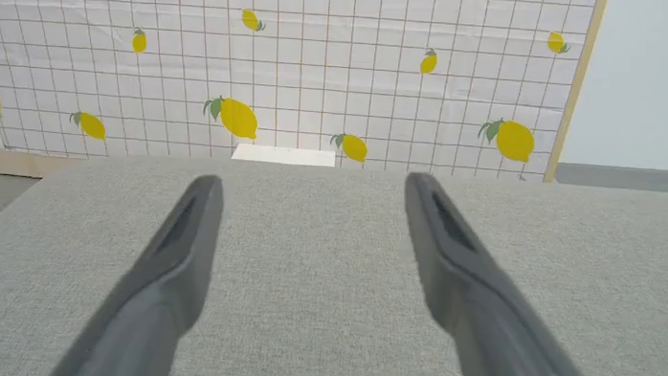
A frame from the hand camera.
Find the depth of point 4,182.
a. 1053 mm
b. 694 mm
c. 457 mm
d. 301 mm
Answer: a. 1053 mm
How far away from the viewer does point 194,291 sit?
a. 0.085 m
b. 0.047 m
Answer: a. 0.085 m
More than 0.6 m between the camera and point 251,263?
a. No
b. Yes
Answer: a. No
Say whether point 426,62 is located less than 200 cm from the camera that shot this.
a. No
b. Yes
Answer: b. Yes
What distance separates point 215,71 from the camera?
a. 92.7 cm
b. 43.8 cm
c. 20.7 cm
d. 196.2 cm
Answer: a. 92.7 cm
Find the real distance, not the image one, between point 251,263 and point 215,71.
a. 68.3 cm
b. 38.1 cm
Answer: a. 68.3 cm
